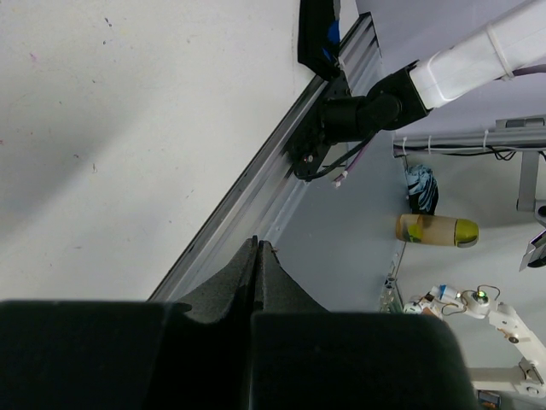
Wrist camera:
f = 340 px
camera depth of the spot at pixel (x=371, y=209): 27 inches
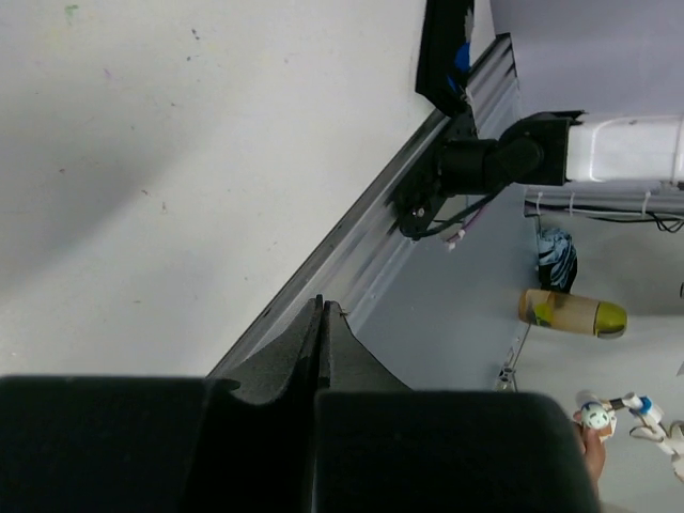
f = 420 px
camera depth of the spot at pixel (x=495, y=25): 25 inches
